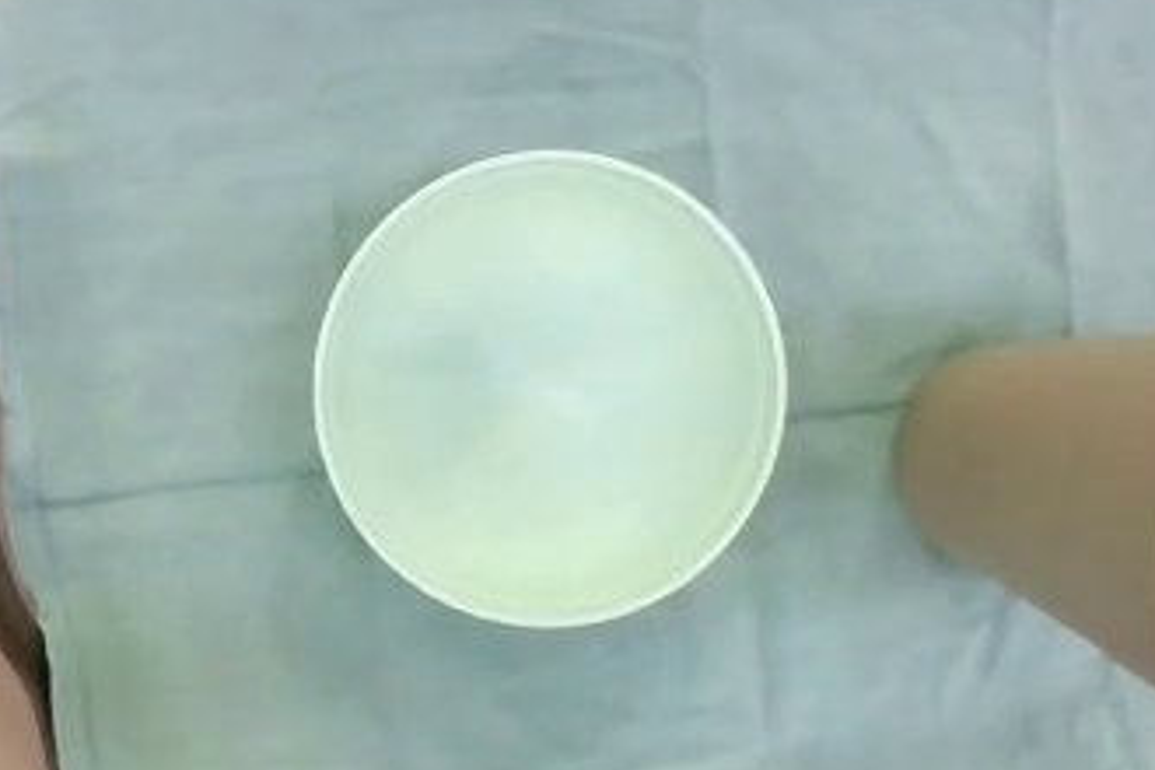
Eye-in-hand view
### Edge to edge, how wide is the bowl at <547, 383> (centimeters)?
About 12.7 cm

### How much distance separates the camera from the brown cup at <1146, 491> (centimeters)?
About 22.7 cm

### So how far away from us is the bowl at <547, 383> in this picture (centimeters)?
About 34.5 cm

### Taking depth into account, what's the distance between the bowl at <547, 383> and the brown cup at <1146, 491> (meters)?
About 0.168 m

